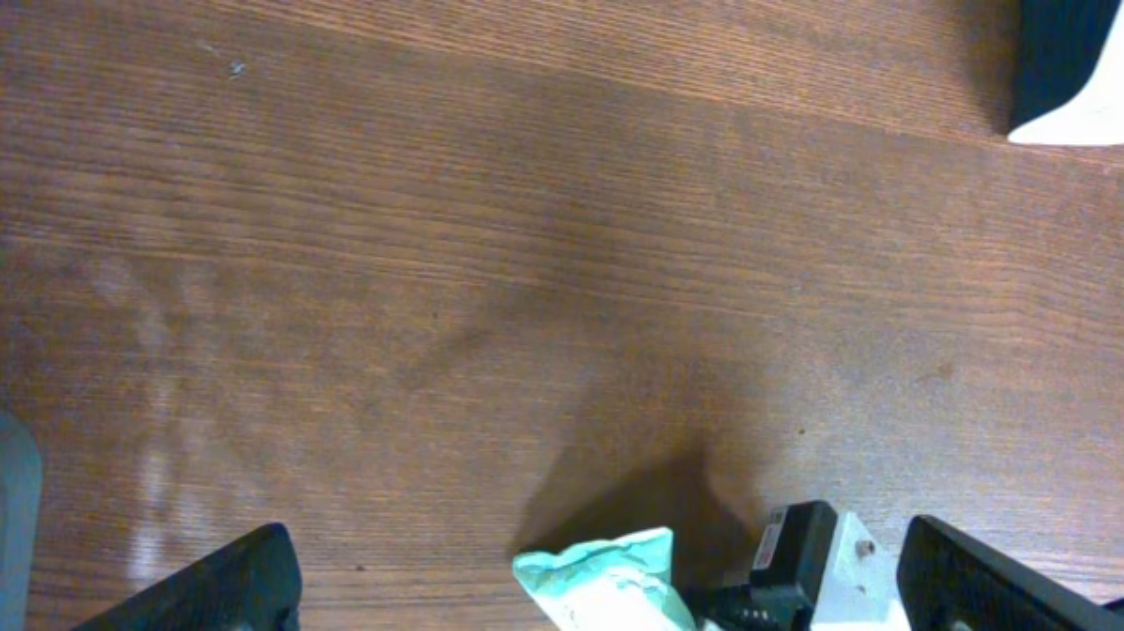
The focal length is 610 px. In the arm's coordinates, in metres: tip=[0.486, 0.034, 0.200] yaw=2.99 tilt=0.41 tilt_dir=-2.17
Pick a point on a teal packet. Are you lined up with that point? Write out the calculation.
Teal packet: pixel (598, 584)
Where the gripper would land: (520, 371)
Offset right in the image: about 0.034 m
Offset up in the image: about -0.096 m
Image right, in the arm's axes = (cos(yaw), sin(yaw)) = (cos(2.99), sin(2.99)) = (-0.989, 0.151)
Image up, in the arm's axes = (-sin(yaw), cos(yaw)) = (-0.151, -0.989)
Move = offset right * image right + offset up * image up = 0.034 * (-0.989, 0.151) + (-0.096) * (-0.151, -0.989) = (-0.019, 0.100) m
Target = tip + move = (0.486, 0.034) + (-0.019, 0.100) = (0.467, 0.134) m
Distance to move = sqrt((-0.019)^2 + 0.100^2) = 0.102 m
Lined up (within 0.02 m)? 0.102 >= 0.02, so no
